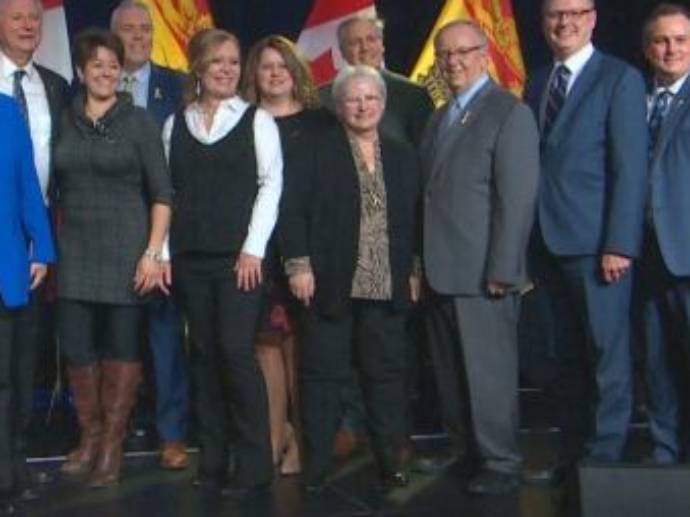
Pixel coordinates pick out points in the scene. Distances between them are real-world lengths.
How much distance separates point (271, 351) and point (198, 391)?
1.12 feet

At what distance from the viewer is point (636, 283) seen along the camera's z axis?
4349mm

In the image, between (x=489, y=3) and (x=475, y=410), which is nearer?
(x=475, y=410)

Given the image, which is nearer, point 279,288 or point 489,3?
point 279,288

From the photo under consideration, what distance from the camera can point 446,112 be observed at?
13.9 ft

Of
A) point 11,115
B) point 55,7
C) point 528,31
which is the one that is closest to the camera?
point 11,115

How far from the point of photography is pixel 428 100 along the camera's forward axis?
16.1 feet

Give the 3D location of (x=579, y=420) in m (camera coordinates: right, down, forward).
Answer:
(0.73, 0.51, 4.36)

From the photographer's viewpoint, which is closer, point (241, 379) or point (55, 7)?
point (241, 379)

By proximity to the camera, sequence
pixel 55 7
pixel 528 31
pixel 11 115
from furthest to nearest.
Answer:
1. pixel 528 31
2. pixel 55 7
3. pixel 11 115

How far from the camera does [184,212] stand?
400cm

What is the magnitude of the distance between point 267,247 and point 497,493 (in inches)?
40.6

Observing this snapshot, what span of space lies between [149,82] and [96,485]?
1.49 m

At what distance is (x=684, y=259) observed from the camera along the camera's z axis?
4.16 metres

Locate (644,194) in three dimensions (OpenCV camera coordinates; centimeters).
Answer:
(89, -19, 415)

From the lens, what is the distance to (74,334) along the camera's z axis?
4115 mm

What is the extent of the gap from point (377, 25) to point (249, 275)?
127 centimetres

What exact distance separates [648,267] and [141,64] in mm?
1869

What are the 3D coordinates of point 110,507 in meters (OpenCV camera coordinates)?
(-0.69, 0.74, 3.92)

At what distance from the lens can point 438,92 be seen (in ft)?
19.2

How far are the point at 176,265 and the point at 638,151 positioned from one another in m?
1.42

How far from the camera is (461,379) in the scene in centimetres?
436

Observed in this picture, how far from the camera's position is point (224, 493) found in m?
4.07
